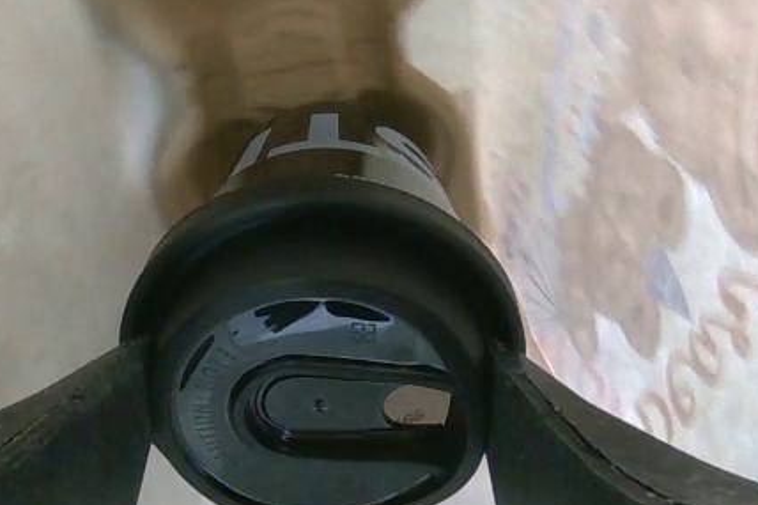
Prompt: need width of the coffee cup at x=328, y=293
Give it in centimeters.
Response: 7.8

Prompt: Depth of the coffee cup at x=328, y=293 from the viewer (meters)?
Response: 0.125

